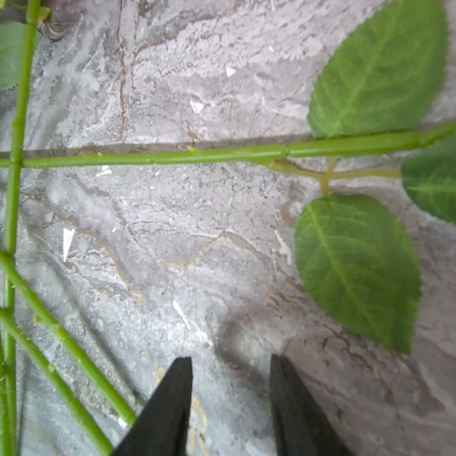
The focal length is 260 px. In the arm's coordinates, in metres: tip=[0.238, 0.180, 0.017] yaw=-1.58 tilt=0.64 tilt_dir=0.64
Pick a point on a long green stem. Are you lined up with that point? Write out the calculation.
Long green stem: pixel (10, 385)
Going straight down, the gripper lands at: (245, 358)
Offset right in the picture ≈ -0.151 m
Offset up in the picture ≈ -0.040 m
Picture right, in the arm's axes = (cos(yaw), sin(yaw)) = (cos(-1.58), sin(-1.58)) = (-0.009, -1.000)
Picture up, in the arm's axes = (-sin(yaw), cos(yaw)) = (1.000, -0.009)
Move = offset right × picture right + offset up × picture up = -0.151 × (-0.009, -1.000) + (-0.040) × (1.000, -0.009) = (-0.039, 0.151) m
Target = tip + move = (0.238, 0.180) + (-0.039, 0.151) = (0.199, 0.331) m
Length of the move = √((-0.039)² + 0.151²) = 0.156 m
Lined up (within 0.02 m)? 0.156 ≥ 0.02, so no
